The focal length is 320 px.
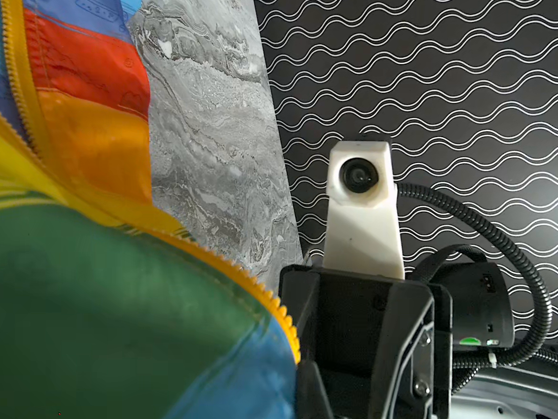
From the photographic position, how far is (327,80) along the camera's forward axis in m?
0.573

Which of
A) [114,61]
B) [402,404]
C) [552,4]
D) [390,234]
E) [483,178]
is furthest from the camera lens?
[483,178]

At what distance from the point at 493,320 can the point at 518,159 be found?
1.340ft

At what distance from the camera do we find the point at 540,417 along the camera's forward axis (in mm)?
332

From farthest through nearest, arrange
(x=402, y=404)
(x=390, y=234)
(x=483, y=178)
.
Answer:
(x=483, y=178), (x=390, y=234), (x=402, y=404)

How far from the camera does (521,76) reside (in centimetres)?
46.0

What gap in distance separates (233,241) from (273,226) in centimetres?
14.3

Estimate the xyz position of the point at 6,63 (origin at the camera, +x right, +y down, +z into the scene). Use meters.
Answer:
(-0.141, -0.071, 0.167)

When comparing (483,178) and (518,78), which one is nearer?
(518,78)

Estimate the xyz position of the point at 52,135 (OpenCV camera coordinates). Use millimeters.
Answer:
(-127, -40, 185)

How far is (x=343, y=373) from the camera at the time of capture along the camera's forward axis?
18.4cm

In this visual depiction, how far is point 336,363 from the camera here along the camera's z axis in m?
0.186

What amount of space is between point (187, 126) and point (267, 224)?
0.232 meters

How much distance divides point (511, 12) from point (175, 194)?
54.3 centimetres

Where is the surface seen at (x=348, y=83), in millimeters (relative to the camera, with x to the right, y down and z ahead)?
(130, -219, 562)

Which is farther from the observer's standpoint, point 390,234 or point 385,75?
point 385,75

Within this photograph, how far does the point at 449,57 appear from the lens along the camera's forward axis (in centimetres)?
49.1

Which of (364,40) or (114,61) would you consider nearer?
(114,61)

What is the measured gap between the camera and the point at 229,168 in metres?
0.442

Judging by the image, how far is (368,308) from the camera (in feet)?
0.587

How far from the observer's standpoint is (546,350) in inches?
12.11

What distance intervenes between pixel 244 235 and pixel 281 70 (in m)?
0.315

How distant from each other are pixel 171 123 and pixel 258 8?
36.2 cm
